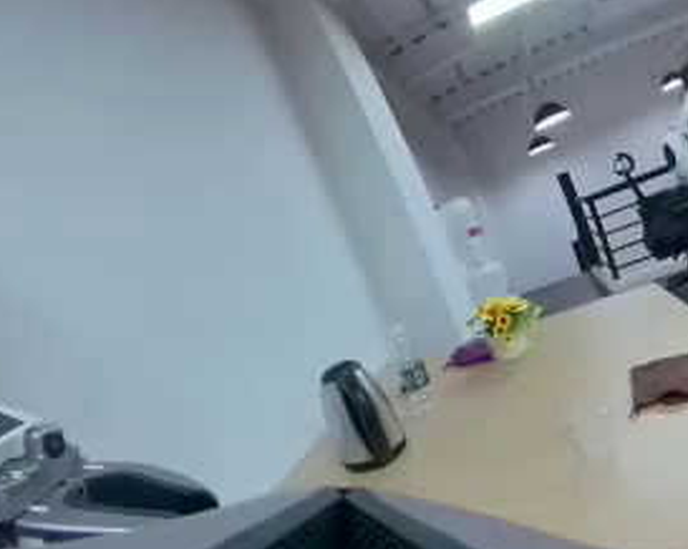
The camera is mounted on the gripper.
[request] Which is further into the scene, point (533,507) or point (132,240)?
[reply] Point (132,240).
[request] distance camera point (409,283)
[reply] Roughly 169 cm.
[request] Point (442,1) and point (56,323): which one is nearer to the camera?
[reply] Point (56,323).
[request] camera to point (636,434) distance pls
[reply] Roughly 46 cm.
